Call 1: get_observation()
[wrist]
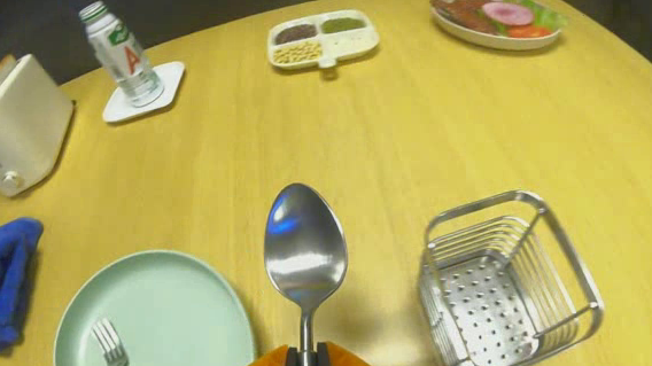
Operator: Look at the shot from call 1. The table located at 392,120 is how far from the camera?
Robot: It's 40.7 centimetres away.
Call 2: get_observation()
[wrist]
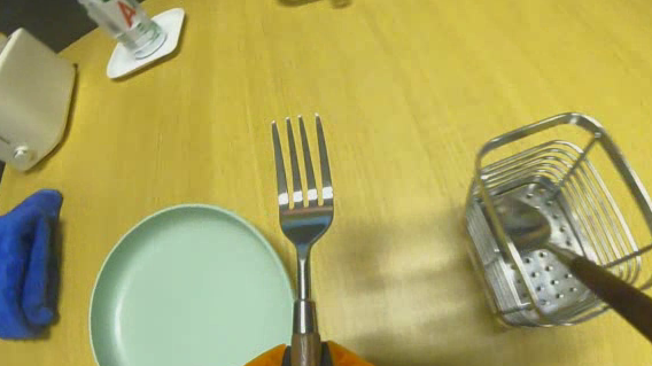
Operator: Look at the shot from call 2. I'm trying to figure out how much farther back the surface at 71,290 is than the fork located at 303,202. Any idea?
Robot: 16.4 centimetres.
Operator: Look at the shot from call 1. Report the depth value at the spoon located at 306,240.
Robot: It's 16.1 centimetres away.
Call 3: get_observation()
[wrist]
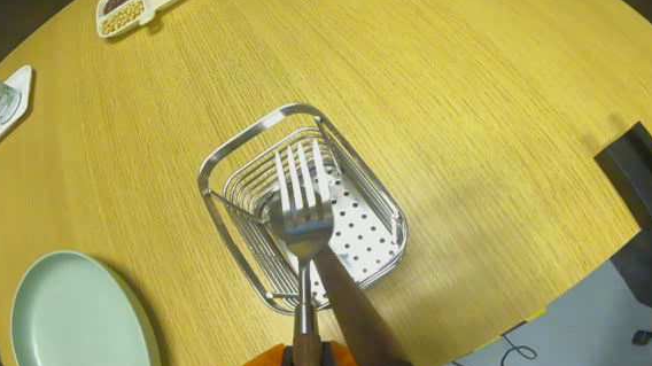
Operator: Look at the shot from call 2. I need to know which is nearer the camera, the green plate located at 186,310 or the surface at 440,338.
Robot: The surface at 440,338.
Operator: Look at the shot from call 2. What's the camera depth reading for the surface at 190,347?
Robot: Roughly 26.3 centimetres from the viewpoint.
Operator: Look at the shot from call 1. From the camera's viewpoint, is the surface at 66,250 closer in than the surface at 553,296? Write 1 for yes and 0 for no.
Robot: 0
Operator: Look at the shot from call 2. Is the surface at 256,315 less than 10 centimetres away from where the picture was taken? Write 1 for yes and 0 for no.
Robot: 0
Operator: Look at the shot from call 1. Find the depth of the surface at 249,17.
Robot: Estimated at 70.5 centimetres.
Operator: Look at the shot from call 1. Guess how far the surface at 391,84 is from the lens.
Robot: Somewhere near 45.3 centimetres.
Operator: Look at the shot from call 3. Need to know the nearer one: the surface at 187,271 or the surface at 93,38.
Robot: The surface at 187,271 is in front.
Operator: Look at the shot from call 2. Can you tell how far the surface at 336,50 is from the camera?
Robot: 38.1 centimetres from the camera.
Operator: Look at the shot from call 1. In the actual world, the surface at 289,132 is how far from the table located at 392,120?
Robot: About 11.9 centimetres.
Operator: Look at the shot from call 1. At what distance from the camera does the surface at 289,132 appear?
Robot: I'd estimate 42.4 centimetres.
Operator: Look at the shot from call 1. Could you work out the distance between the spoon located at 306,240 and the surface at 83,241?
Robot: Looks like 34.7 centimetres.
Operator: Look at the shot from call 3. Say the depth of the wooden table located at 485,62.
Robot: Around 29.8 centimetres.
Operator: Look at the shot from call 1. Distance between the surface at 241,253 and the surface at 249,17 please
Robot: Best guess: 61.9 centimetres.
